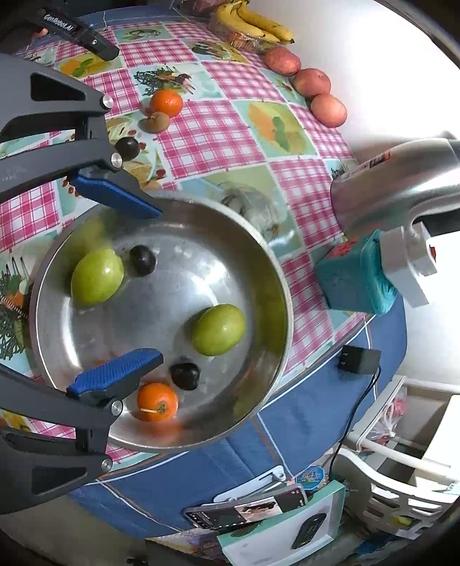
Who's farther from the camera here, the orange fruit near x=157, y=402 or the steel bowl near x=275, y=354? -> The steel bowl.
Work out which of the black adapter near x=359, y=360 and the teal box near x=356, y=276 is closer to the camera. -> The teal box.
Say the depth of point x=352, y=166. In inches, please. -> 12.2 in.
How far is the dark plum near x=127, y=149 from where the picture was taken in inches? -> 6.7 in.
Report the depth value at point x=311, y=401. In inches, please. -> 9.4 in.
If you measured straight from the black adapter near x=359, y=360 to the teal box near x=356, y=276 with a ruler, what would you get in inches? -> 4.9 in.
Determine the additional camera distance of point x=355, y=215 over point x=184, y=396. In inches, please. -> 2.3 in.
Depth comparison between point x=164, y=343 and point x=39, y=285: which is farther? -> Point x=164, y=343.
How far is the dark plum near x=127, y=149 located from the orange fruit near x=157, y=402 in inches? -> 9.1 in.
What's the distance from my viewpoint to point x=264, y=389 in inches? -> 7.3 in.
